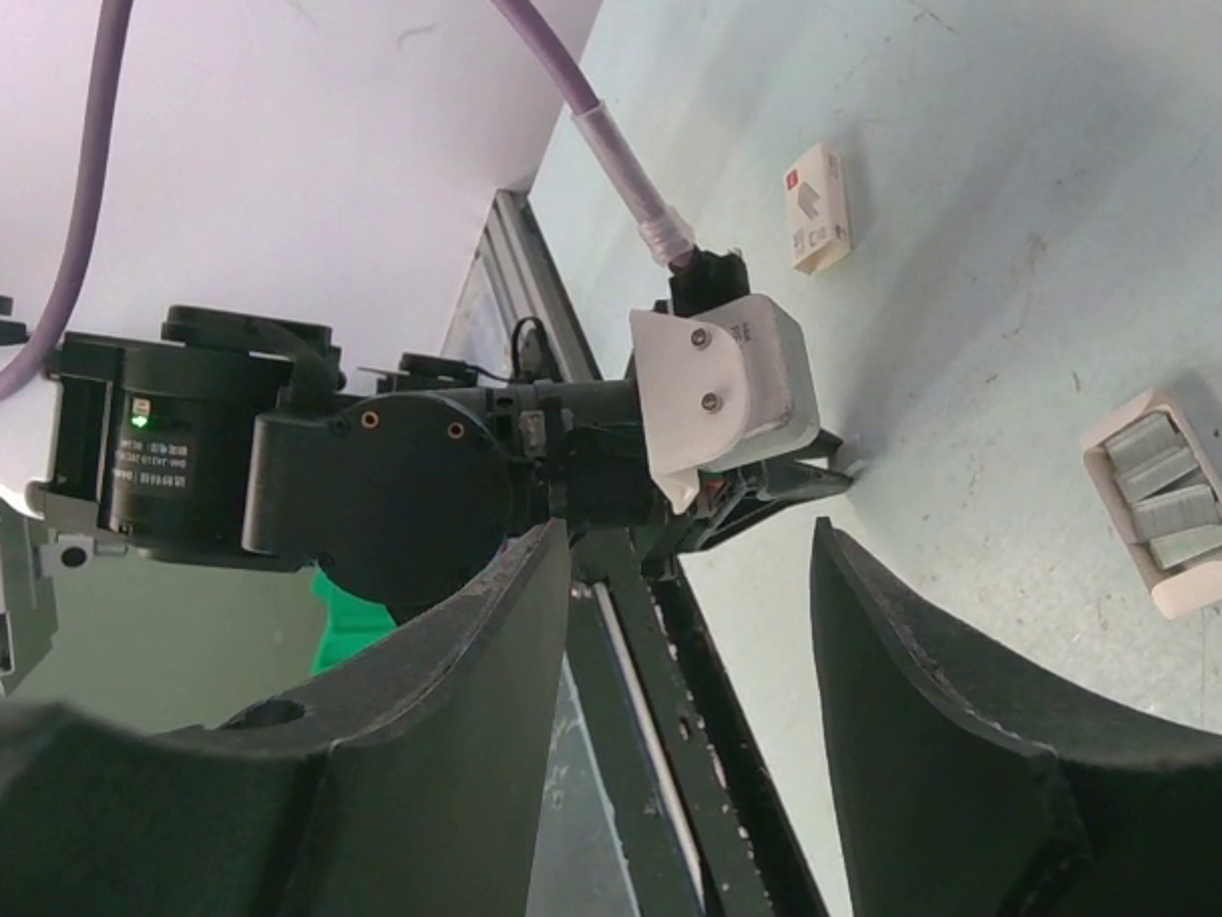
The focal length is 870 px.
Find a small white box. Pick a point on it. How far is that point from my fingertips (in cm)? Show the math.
Where the fingertips would meet: at (687, 543), depth: about 14.9 cm
Small white box: at (817, 204), depth: about 41.4 cm
Ahead = object depth - fingertip depth = 41.4 - 14.9 = 26.5 cm
Right of the fingertips: about 5.9 cm
Down from the fingertips: about -13.2 cm
Straight-line distance = sqrt(ahead^2 + right^2 + down^2) = sqrt(26.5^2 + 5.9^2 + (-13.2)^2) = 30.2 cm
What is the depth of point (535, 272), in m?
0.74
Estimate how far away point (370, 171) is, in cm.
80.6
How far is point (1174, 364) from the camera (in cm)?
27.7
